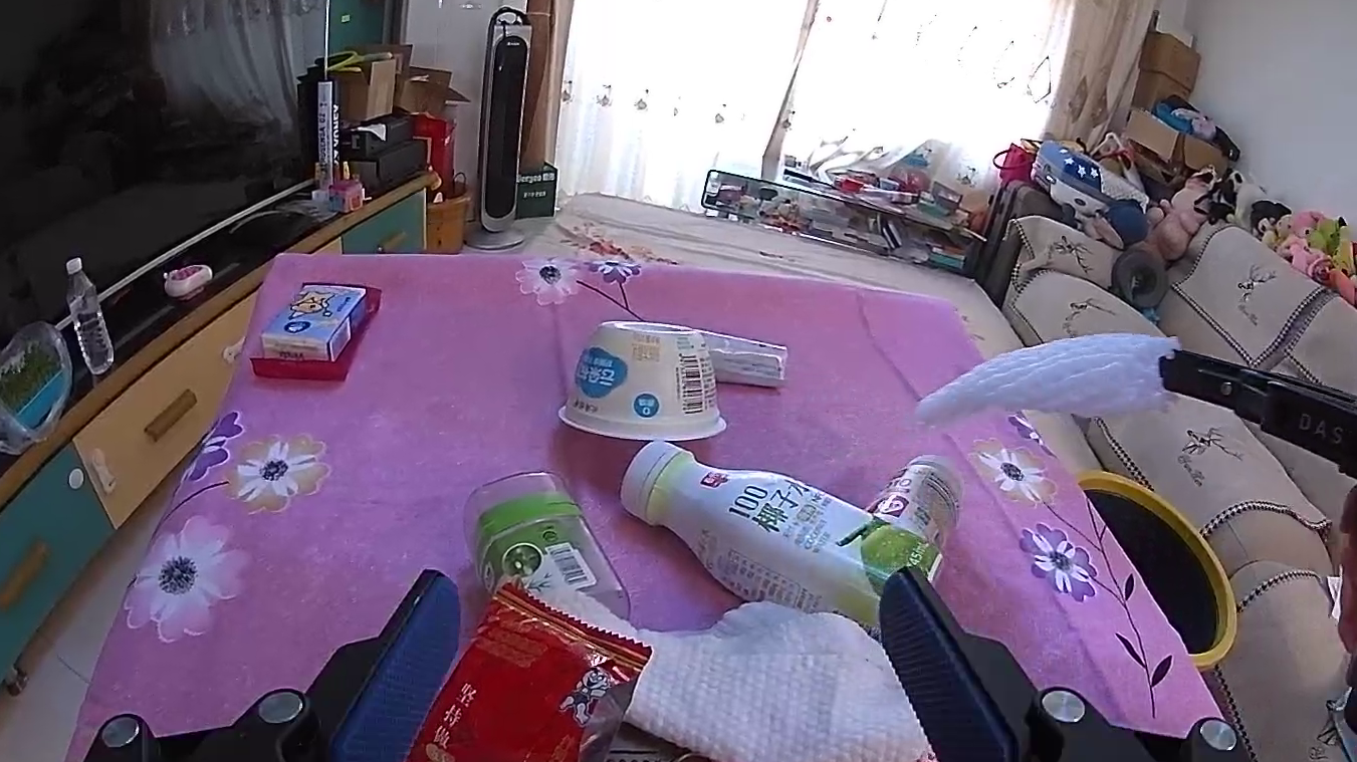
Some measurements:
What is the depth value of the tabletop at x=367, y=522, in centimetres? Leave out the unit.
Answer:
28
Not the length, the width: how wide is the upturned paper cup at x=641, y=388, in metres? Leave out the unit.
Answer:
0.08
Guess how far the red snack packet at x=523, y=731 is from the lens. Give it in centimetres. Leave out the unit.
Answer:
15
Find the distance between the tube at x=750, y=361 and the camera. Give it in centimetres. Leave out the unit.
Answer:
42
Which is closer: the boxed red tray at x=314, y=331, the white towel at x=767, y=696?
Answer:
white towel
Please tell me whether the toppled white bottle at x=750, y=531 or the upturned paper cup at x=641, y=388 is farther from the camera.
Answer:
upturned paper cup
